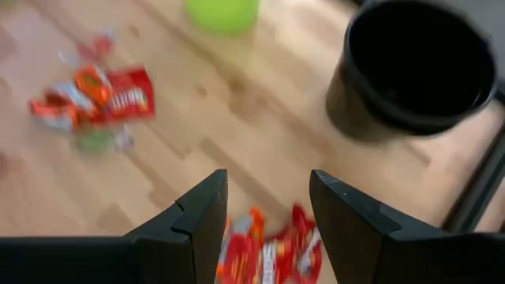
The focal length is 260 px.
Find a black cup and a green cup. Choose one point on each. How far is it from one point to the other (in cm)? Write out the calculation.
Black cup: pixel (414, 80), depth ≈ 33.3 cm
Green cup: pixel (226, 16), depth ≈ 34.3 cm
Gap across the image ≈ 26.2 cm
Depth gap = 34.3 − 33.3 = 1.0 cm
Distance = √(gap across the image² + depth gap²) = √(26.2² + 1.0²) = 26.2 cm
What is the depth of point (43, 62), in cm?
35.2
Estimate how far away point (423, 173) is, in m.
0.320
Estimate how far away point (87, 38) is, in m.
0.368
